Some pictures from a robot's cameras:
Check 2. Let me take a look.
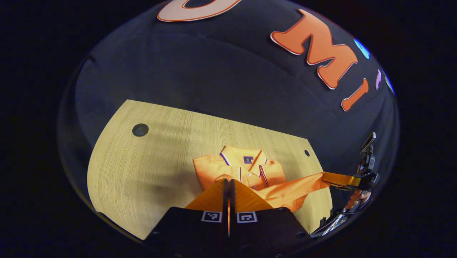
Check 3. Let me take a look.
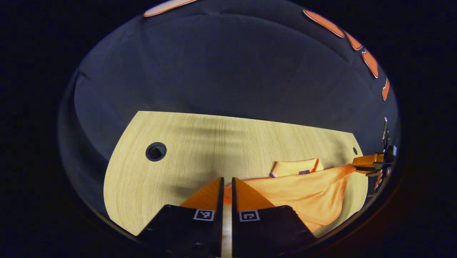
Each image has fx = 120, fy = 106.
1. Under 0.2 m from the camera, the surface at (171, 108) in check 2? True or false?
False
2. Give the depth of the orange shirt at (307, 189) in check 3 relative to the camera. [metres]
The z-distance from the camera to the orange shirt at (307, 189) in check 3 is 0.189 m.
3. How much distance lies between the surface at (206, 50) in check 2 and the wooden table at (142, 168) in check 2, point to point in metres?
The segment joining the surface at (206, 50) in check 2 and the wooden table at (142, 168) in check 2 has a length of 0.521 m.
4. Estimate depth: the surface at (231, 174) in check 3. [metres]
The image puts the surface at (231, 174) in check 3 at a depth of 0.227 m.
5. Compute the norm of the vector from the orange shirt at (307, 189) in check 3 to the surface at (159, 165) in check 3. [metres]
As the crow flies, the orange shirt at (307, 189) in check 3 to the surface at (159, 165) in check 3 is 0.352 m.
